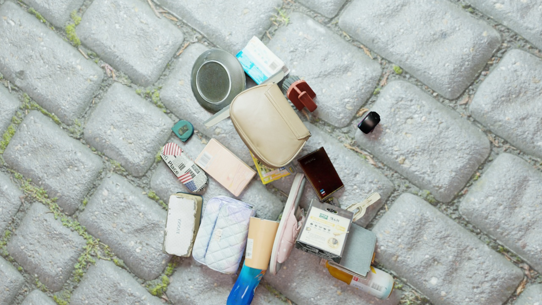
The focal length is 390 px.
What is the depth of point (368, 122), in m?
0.97
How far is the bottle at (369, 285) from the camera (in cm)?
99.9
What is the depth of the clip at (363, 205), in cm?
99.6
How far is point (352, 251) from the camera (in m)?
0.97
